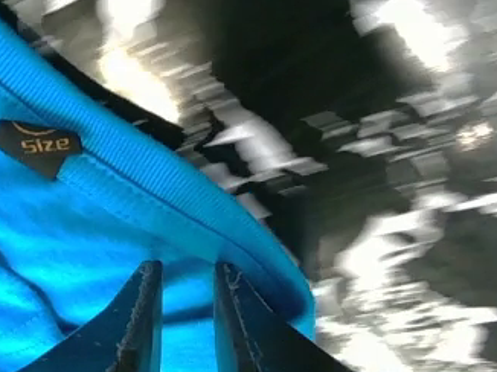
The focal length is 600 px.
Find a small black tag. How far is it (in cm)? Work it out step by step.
Position in the image: (43, 148)
Opposite edges: (0, 121), (65, 158)
Size in the image = sqrt((65 - 0)**2 + (158 - 121)**2) = 75 px
Actual size ~ 1.6 cm
Distance from the camera = focal length * actual size / size in the image = 600 * 1.6 / 75 = 12.8 cm
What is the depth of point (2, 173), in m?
0.138
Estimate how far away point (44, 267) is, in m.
0.149
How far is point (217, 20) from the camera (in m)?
0.117
